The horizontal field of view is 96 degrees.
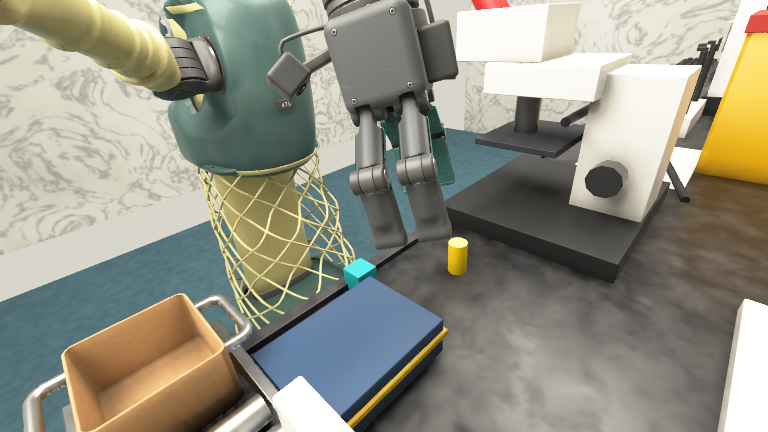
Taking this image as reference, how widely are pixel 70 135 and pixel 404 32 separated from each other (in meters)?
3.214

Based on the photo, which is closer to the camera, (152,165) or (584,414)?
(584,414)

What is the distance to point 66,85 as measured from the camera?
237.8cm

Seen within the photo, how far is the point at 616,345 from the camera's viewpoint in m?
0.398

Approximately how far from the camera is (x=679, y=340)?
0.398 metres

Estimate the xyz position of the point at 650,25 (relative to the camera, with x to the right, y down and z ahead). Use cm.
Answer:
(208.5, -149.1, 272.1)

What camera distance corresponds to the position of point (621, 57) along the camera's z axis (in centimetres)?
54.0

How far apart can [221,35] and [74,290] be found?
1977 millimetres

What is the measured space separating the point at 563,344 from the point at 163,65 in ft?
2.945

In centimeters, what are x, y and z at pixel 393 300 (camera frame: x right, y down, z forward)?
(1.1, 10.1, 41.6)

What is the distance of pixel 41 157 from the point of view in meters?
2.395

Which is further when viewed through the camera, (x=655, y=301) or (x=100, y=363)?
(x=655, y=301)

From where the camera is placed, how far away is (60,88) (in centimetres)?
236.1

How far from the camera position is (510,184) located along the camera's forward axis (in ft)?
2.341

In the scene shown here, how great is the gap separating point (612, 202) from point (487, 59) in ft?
1.046

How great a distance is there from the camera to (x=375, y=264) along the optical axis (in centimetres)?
54.8

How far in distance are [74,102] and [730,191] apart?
342.6cm

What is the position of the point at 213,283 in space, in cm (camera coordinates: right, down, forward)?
(-96.1, 38.1, 196.0)

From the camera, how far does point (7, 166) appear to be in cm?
229.4

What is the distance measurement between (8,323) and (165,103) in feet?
5.893

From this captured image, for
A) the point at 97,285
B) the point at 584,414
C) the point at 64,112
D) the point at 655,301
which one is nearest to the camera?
the point at 584,414

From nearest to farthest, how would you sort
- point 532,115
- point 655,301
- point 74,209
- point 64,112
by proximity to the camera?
1. point 655,301
2. point 532,115
3. point 64,112
4. point 74,209

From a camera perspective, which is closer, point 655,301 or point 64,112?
point 655,301
